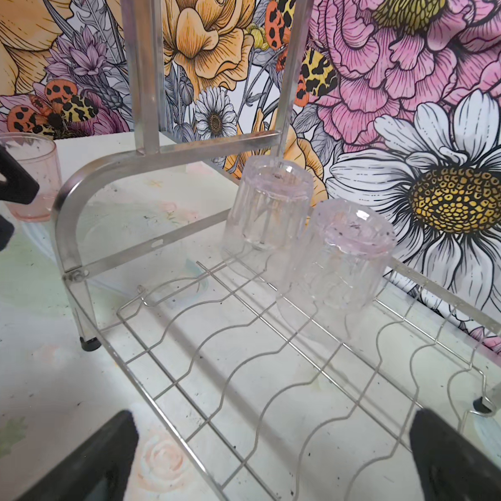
Q1. Drag the translucent pinkish cup @ (44, 164) horizontally toward the nearest side edge of the frame. Which of its sides is at the back, right or left?
A1. right

Q2. Coming at the translucent pinkish cup @ (44, 164) from the side opposite the gripper: is that from the left or right in the image?
A2. left

